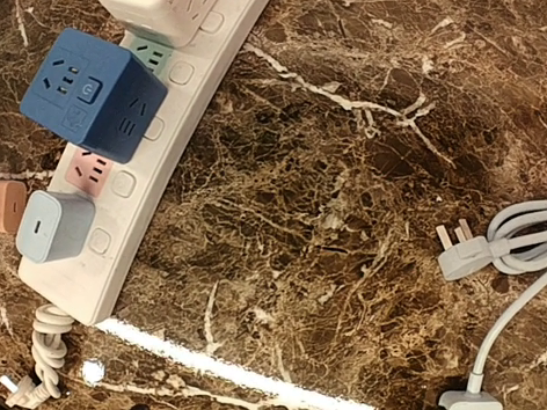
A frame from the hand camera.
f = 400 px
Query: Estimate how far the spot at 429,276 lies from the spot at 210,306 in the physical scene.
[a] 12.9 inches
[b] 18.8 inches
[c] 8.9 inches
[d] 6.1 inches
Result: d
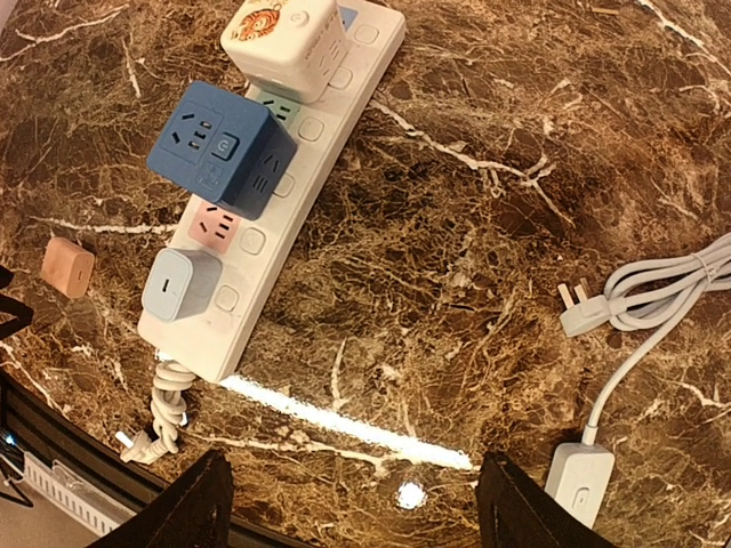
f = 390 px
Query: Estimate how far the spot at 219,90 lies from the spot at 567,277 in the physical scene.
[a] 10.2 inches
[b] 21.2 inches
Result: a
